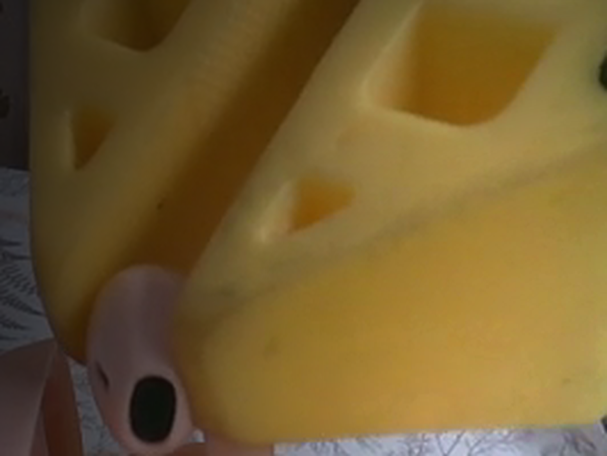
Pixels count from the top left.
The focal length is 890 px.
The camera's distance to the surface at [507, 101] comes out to seven centimetres.
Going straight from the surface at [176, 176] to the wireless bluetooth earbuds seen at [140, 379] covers two centimetres.
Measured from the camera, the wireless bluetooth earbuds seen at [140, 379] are seven centimetres away.
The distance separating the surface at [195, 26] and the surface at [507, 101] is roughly three centimetres.
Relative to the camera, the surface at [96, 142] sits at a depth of eight centimetres.
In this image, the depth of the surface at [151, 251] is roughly eight centimetres.
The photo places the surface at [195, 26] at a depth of eight centimetres.
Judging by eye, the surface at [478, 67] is seven centimetres from the camera.
